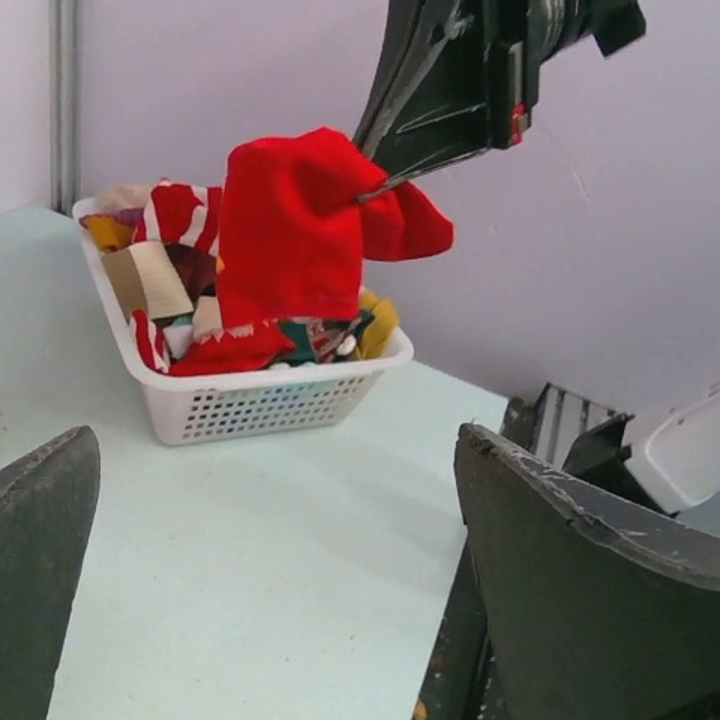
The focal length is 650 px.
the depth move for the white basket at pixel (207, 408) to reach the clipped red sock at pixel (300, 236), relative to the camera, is closer
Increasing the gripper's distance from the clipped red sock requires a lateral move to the left.
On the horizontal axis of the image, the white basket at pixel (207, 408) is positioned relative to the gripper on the left.
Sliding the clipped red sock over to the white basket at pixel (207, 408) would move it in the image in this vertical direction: down.
